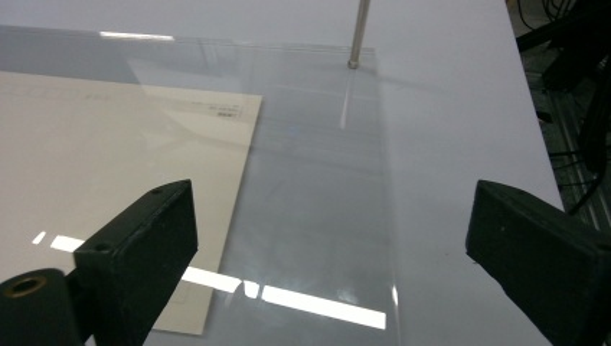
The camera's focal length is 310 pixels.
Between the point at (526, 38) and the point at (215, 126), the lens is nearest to the point at (215, 126).
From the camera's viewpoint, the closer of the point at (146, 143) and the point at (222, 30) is the point at (146, 143).
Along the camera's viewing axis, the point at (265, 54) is 22.0 centimeters out.
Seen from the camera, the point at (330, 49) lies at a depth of 22.4 centimeters.
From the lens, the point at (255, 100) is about 19.5 centimeters away.
